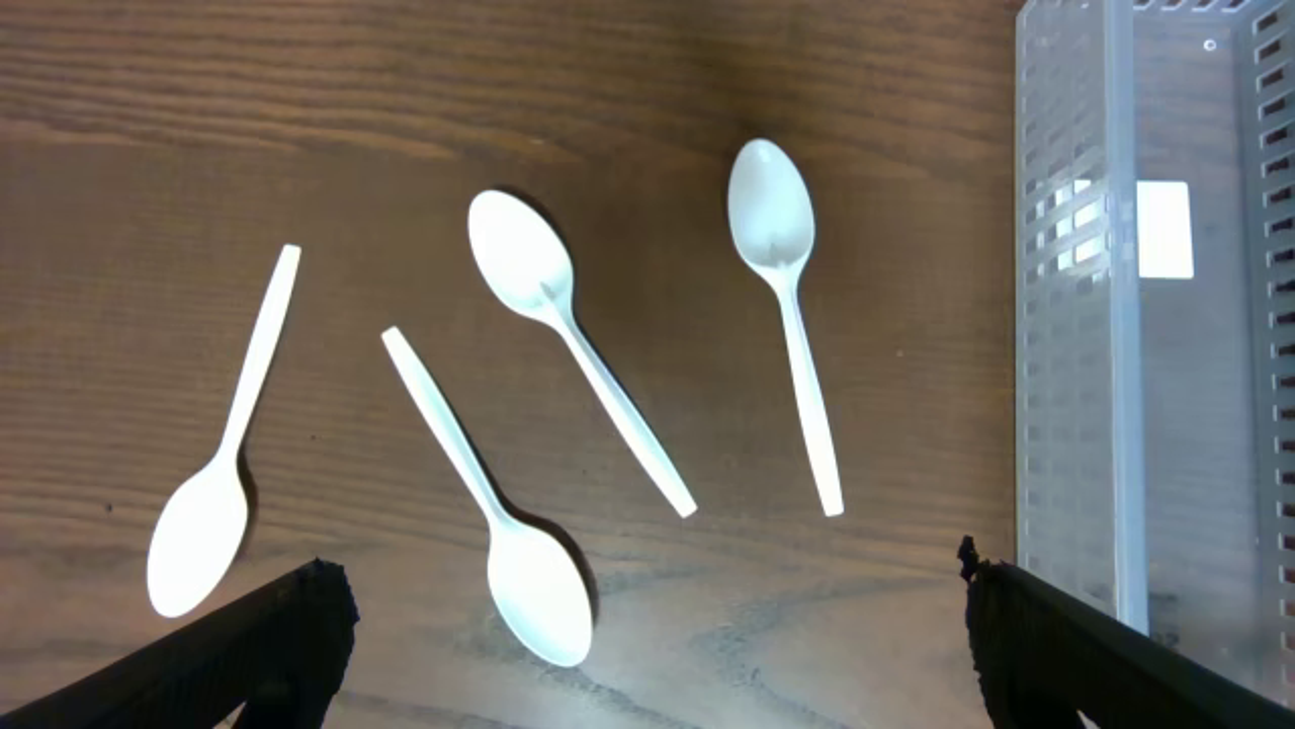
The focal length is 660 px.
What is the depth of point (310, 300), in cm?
30.7
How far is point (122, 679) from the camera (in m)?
0.06
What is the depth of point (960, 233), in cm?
30.3
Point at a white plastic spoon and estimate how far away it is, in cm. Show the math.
Location: (771, 211)
Edges: (756, 140), (831, 515)
Apparent size = √((831 - 756)² + (515 - 140)²) = 382 px
Actual size ≈ 17.1 cm
Depth = focal length · actual size / apparent size = 660 · 17.1 / 382 = 29.5 cm
